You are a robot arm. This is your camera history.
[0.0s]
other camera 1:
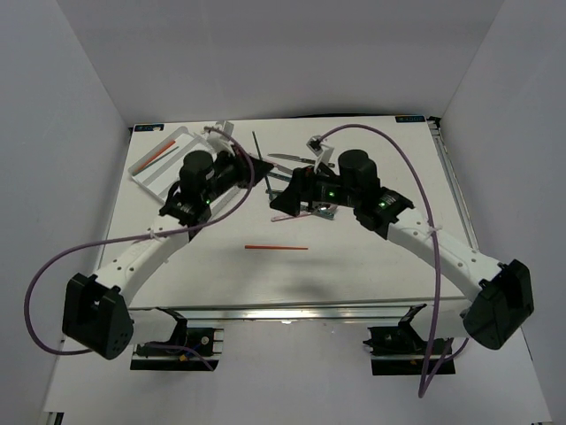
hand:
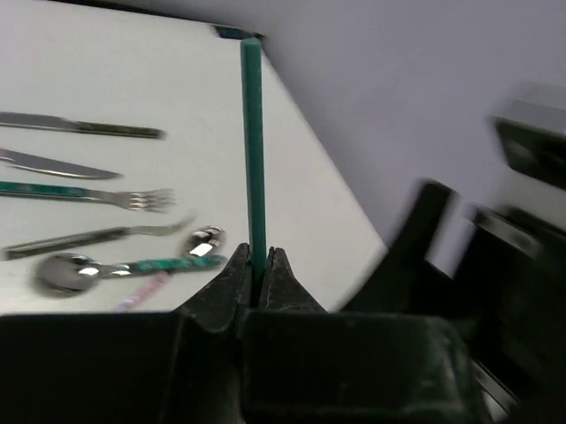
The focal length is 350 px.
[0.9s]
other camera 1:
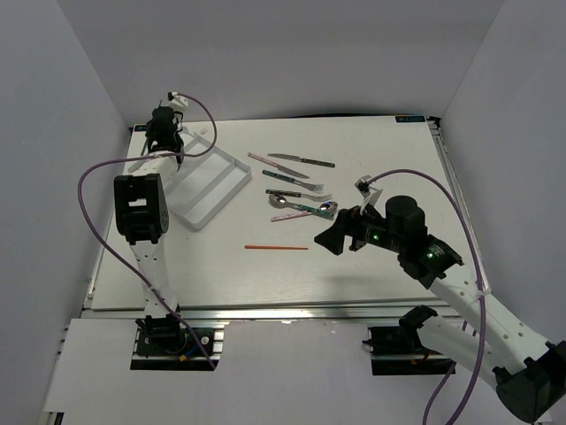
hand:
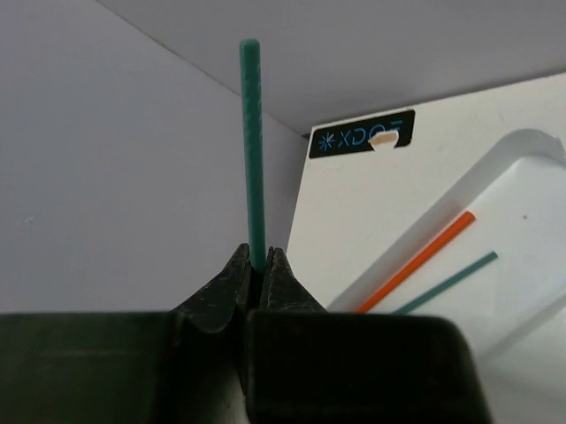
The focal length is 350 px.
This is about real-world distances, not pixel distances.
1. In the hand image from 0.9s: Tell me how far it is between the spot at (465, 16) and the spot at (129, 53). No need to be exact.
~24 centimetres.
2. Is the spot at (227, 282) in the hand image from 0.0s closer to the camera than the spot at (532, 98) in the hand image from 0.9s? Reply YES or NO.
YES.
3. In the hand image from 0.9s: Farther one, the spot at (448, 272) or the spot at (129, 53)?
The spot at (129, 53).
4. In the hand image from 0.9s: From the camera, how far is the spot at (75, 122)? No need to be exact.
~25 centimetres.
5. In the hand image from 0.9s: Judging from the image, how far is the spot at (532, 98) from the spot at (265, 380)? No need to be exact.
~28 centimetres.
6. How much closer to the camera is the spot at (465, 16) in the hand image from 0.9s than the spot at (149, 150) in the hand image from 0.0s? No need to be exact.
27 centimetres.
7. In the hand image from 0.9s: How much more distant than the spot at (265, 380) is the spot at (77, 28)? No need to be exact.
~22 centimetres.
